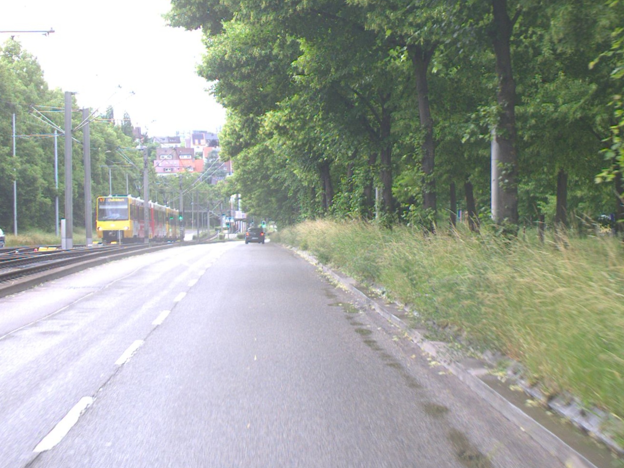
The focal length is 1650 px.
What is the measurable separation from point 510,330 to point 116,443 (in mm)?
5659

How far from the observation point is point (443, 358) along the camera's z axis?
1668 cm

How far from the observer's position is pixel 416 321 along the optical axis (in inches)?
807

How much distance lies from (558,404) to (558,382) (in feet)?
1.00

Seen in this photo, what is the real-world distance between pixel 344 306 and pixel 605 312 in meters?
14.5

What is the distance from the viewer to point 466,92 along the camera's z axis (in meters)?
37.0

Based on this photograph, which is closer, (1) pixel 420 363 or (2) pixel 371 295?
(1) pixel 420 363

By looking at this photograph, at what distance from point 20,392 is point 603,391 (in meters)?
4.80

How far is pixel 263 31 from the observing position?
118 feet

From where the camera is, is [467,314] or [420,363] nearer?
[420,363]

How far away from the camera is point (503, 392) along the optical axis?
1288cm

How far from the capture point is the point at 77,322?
70.7ft

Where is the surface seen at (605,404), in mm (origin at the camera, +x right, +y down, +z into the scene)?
(1951, 1129, 11013)

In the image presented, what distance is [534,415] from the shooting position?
11634 mm

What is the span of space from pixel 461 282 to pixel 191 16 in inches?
657

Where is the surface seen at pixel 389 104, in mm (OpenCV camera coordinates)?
(2085, -3460, 44415)

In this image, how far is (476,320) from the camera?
17.5 meters

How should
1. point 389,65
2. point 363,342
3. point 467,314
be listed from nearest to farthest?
point 467,314 → point 363,342 → point 389,65

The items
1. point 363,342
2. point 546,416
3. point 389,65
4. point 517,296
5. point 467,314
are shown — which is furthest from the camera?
point 389,65

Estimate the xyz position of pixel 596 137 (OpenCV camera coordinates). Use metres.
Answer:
(8.70, -2.94, 50.51)

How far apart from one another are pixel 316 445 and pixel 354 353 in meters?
6.84

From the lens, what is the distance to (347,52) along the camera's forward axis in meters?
34.8
